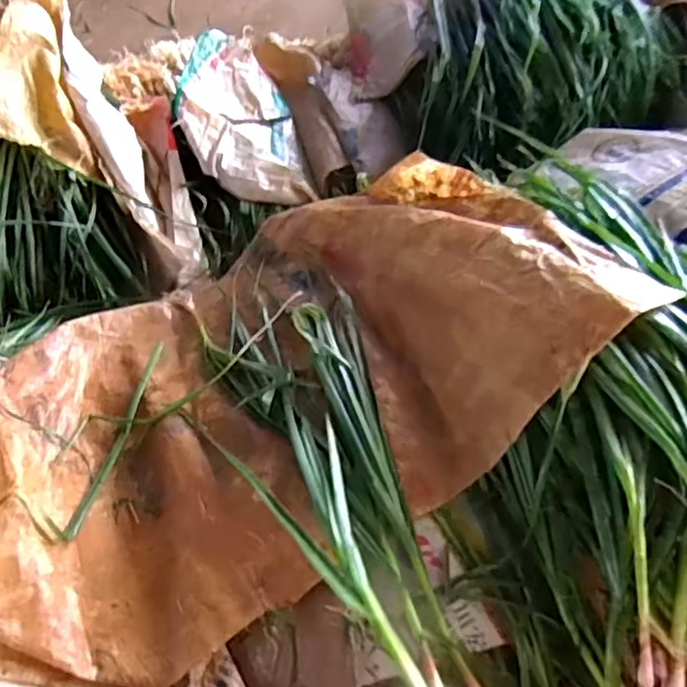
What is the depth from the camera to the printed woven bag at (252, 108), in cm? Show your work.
Edges: (201, 33), (296, 205)
True span across the line of sight: about 35.1 cm
Span in pixels = sqrt((296 - 201)^2 + (205 - 33)^2) = 196 px
Focal length: about 610 px
Distance = focal length * true span / span in pixels = 610 * 35.1 / 196 = 109.2 cm
